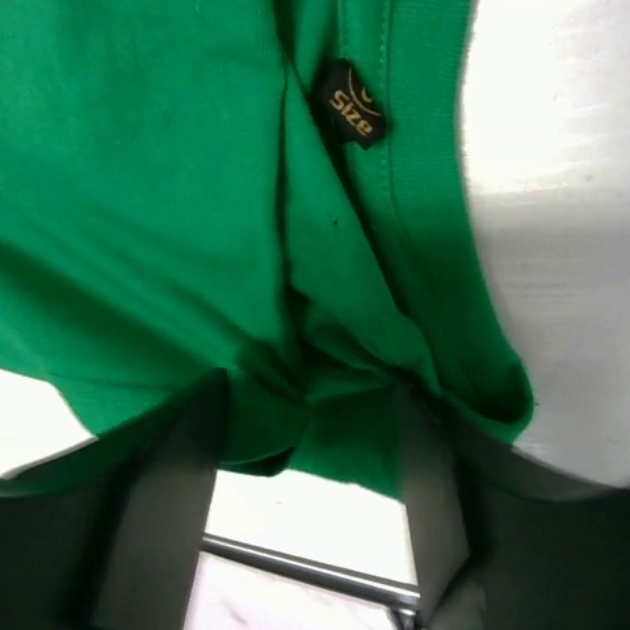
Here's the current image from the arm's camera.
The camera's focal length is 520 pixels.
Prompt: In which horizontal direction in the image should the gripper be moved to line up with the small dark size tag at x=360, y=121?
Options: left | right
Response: right

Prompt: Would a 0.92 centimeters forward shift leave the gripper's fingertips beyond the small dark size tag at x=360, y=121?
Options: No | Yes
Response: No

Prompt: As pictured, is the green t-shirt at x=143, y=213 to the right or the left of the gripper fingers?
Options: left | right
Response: left

